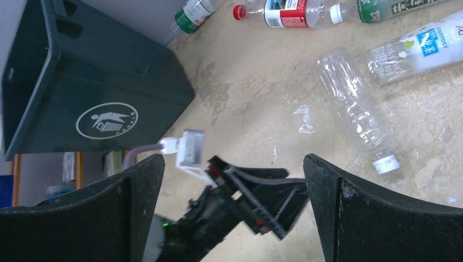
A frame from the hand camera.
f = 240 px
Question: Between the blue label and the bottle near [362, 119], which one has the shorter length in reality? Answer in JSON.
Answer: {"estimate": "blue label"}

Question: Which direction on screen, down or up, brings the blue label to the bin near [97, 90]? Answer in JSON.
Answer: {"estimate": "down"}

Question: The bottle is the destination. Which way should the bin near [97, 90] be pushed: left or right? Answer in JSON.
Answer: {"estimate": "right"}

